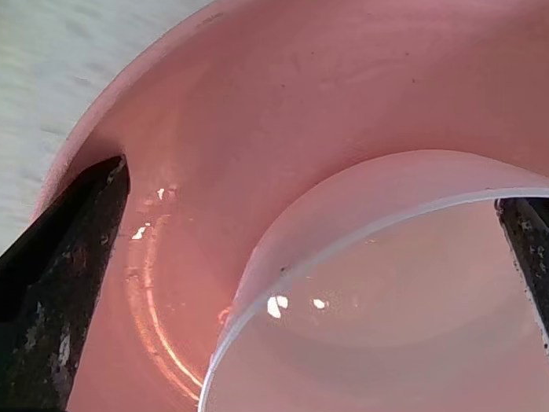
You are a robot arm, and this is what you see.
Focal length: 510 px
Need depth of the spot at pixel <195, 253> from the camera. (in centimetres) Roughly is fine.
It's roughly 15 cm from the lens.
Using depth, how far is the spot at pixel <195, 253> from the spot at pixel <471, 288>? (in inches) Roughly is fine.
Best guess: 4 in.
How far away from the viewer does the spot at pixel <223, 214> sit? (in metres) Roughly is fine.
Depth: 0.15 m.
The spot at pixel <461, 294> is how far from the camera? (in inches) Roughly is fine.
It's 7 in away.
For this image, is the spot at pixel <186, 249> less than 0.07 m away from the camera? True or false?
False
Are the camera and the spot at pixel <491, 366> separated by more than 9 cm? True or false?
True
